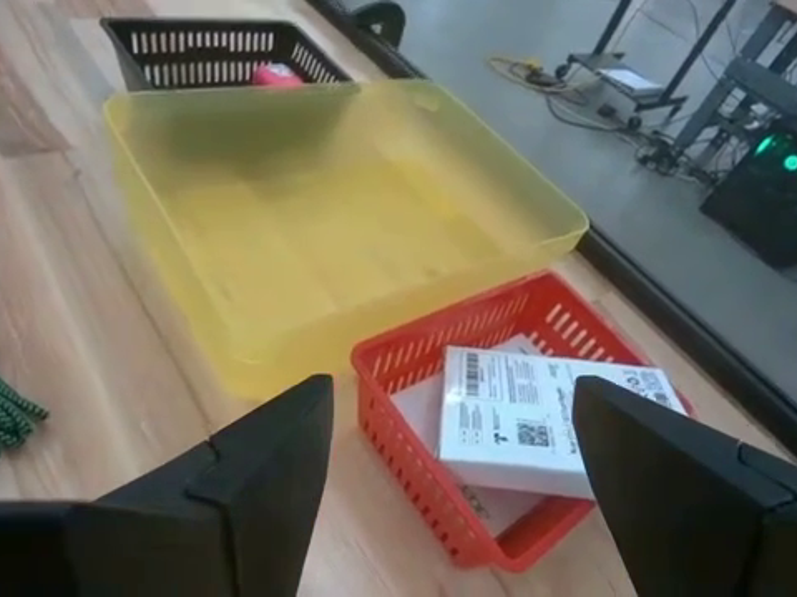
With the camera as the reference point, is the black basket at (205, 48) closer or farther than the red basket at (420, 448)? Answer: farther
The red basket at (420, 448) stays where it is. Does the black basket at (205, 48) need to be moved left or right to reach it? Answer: right
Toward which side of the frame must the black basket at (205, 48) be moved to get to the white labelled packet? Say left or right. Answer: right
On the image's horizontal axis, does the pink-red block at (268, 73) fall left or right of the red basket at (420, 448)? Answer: left
